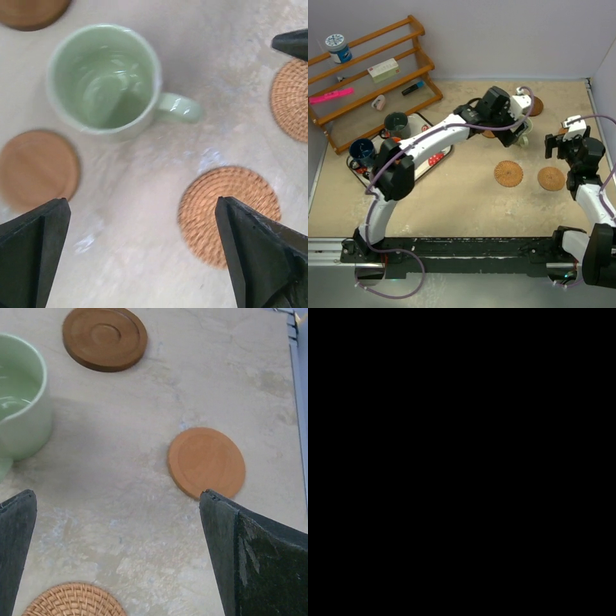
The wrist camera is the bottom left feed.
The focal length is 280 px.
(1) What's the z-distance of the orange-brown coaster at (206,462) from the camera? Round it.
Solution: Somewhere near 0.32 m.
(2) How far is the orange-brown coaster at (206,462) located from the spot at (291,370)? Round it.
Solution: 0.22 m
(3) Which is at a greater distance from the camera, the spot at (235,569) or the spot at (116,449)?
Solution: The spot at (116,449) is deeper.
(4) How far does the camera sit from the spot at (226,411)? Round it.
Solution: About 0.36 m.
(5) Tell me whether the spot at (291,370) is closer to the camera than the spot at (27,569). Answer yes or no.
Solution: No
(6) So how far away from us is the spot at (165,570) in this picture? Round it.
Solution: Somewhere near 0.27 m.
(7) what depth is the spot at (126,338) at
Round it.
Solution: The depth is 0.36 m.
